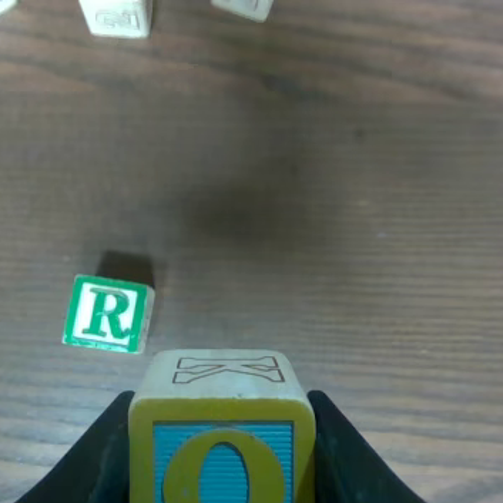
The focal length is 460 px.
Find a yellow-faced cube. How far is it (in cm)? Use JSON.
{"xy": [220, 421], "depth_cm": 7.4}
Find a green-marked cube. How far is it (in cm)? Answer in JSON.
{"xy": [110, 311], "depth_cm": 18.5}
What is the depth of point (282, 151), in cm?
22.7
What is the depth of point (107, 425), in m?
0.080
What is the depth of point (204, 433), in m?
0.074
